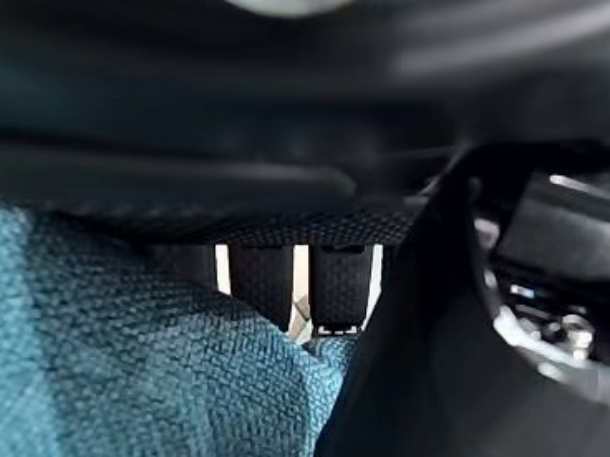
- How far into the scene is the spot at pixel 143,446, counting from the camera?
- about 3.2 inches
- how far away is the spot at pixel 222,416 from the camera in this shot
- about 3.4 inches
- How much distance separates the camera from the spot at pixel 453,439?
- about 2.4 inches
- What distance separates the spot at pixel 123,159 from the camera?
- about 2.6 inches
